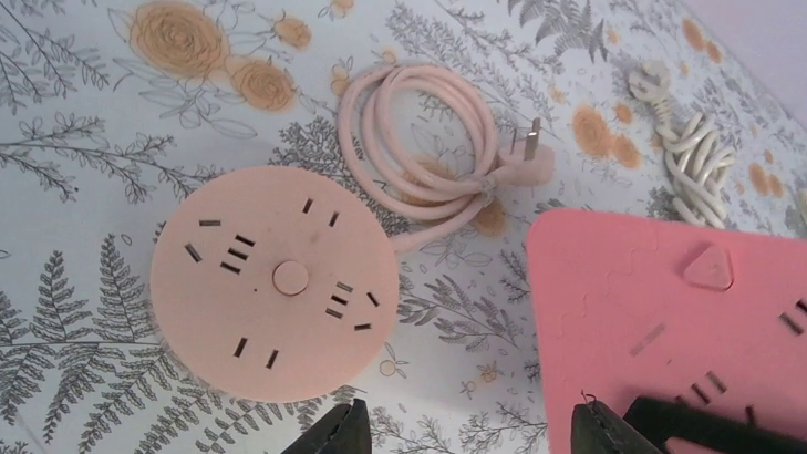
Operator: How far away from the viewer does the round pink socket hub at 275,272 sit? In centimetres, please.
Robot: 19.6 centimetres.
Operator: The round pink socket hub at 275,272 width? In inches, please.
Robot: 3.9 inches.
